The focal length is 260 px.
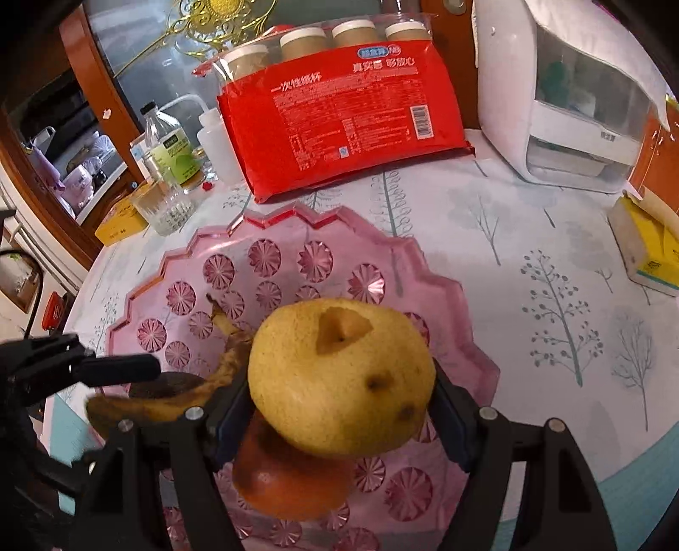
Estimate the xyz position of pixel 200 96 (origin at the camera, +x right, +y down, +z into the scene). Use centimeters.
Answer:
(-20.7, -28.8, 25.8)

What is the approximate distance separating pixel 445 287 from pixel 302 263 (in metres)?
0.105

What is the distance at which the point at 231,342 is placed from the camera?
0.564ft

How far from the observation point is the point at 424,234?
232 mm

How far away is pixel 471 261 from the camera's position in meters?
0.206

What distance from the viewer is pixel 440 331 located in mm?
122

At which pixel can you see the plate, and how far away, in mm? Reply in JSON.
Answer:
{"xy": [458, 339], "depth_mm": 112}

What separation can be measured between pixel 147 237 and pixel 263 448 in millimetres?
435

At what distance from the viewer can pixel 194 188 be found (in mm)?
400

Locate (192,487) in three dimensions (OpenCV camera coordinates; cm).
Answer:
(-3.7, 4.8, 4.2)

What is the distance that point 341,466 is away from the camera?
0.106m

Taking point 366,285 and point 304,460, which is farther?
point 366,285

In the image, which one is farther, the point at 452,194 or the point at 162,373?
the point at 452,194

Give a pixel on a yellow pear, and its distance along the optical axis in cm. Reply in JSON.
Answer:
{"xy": [340, 377], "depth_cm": 7.4}

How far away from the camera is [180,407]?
111mm

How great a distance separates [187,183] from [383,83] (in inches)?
14.72

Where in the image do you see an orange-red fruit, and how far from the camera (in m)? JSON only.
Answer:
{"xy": [289, 479], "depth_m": 0.093}

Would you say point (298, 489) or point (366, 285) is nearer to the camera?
point (298, 489)

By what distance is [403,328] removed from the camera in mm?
90

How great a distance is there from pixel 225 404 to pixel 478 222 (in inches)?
10.08
